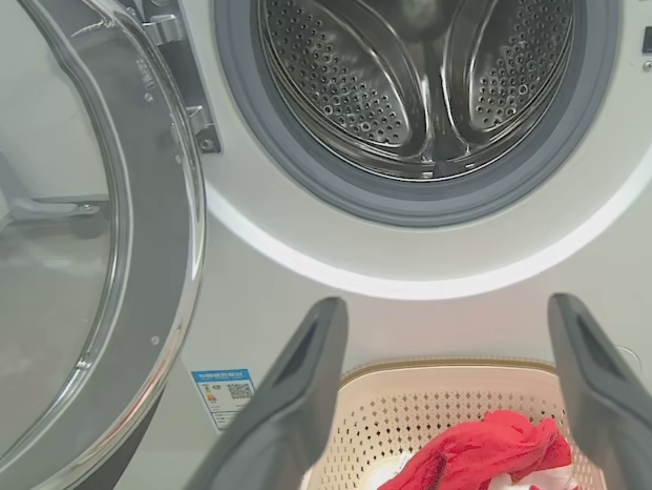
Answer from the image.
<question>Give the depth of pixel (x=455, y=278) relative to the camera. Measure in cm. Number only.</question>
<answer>51.9</answer>
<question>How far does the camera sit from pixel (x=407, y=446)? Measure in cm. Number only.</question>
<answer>54.3</answer>
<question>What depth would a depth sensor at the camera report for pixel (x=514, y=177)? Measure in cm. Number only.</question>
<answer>46.8</answer>
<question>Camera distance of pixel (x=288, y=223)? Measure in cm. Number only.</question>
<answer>52.4</answer>
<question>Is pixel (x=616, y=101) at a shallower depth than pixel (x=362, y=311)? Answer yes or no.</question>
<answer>Yes.</answer>
